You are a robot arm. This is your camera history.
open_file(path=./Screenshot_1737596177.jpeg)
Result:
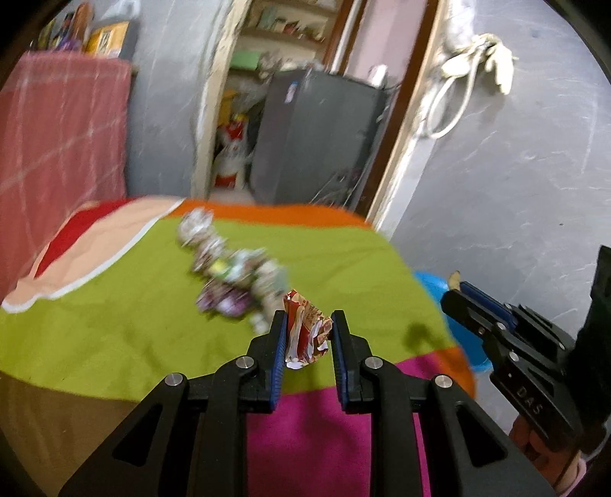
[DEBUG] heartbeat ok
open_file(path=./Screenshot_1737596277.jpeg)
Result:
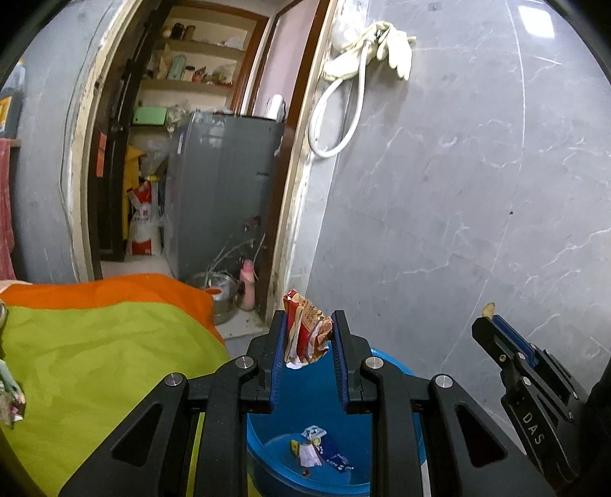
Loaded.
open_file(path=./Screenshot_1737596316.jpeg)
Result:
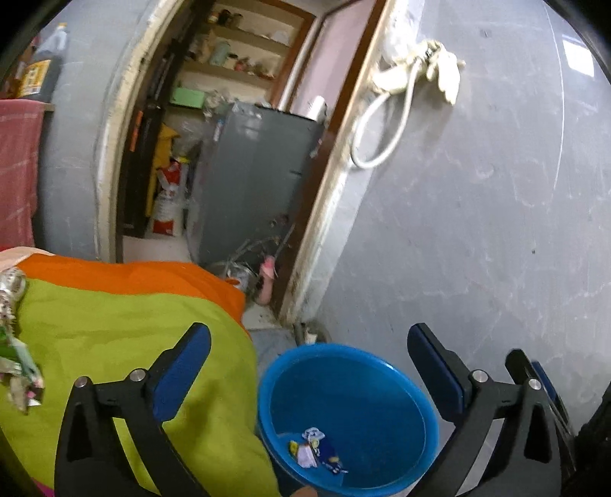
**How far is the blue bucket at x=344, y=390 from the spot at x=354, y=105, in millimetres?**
827 millimetres

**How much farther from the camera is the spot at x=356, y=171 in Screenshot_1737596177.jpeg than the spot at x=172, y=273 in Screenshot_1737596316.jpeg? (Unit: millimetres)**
945 millimetres

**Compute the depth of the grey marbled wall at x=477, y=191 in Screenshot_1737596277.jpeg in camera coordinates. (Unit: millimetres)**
418 millimetres

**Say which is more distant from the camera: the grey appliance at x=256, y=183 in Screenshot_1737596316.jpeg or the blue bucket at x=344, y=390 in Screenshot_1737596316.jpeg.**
the grey appliance

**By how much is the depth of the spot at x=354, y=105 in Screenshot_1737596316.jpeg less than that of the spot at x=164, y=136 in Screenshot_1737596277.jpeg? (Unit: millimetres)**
601 millimetres

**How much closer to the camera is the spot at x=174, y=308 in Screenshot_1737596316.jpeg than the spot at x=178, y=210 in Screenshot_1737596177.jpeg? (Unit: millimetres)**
72 millimetres

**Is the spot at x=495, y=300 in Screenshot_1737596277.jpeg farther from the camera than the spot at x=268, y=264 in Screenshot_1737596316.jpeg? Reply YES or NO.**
NO

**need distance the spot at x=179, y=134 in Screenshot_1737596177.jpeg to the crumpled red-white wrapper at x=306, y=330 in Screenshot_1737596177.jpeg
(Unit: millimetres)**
651 millimetres

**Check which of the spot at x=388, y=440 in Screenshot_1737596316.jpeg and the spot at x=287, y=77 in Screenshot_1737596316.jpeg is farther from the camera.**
the spot at x=287, y=77 in Screenshot_1737596316.jpeg

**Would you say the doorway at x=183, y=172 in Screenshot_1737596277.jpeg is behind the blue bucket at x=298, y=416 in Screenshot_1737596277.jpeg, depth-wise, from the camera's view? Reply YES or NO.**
YES

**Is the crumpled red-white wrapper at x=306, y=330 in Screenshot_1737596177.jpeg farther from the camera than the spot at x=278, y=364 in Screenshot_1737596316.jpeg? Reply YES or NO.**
NO

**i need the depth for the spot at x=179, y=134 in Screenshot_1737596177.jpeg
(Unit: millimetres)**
510 millimetres

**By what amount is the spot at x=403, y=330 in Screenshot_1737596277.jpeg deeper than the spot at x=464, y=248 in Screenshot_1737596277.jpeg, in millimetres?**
148 millimetres

